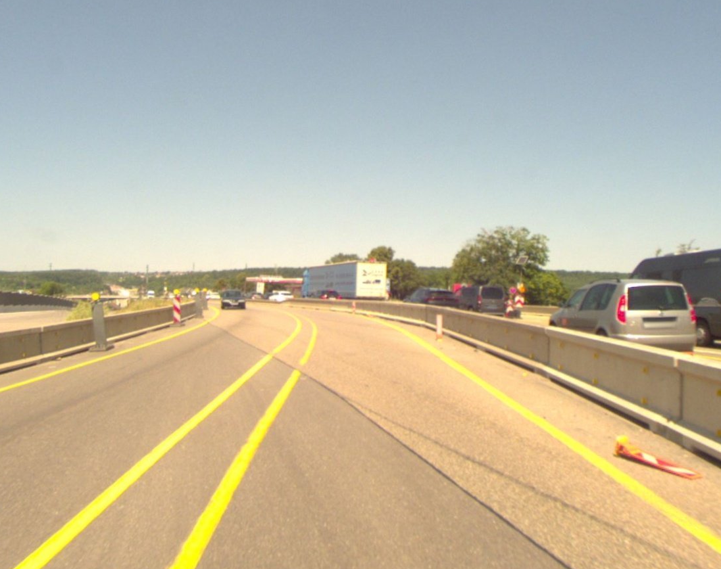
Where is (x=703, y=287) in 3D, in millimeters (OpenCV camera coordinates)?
(8346, 91, 14932)

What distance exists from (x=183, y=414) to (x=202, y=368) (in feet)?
14.2

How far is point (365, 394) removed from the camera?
8.79 meters

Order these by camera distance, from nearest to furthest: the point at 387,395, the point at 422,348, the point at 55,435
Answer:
the point at 55,435
the point at 387,395
the point at 422,348

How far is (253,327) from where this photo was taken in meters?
22.8

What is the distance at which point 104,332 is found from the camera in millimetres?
15066

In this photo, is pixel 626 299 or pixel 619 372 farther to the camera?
pixel 626 299

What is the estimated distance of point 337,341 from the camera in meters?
16.8

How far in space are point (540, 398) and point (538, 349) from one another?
1.64 m

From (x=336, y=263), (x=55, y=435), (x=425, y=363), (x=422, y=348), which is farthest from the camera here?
(x=336, y=263)

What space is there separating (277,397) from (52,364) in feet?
22.7

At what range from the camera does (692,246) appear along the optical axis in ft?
226

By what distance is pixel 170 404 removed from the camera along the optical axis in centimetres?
840

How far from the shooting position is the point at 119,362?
1332 centimetres

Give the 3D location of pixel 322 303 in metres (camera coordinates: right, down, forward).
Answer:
(-2.98, 1.43, 44.03)

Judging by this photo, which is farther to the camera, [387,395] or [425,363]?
[425,363]

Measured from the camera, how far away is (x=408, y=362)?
1248 centimetres

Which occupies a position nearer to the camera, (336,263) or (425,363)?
(425,363)

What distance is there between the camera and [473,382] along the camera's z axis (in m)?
9.98

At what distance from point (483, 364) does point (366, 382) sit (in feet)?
10.2

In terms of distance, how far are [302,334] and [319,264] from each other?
3913 centimetres

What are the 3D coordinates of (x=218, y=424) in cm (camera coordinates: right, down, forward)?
(-174, 169, 716)

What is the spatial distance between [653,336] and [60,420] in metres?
9.69
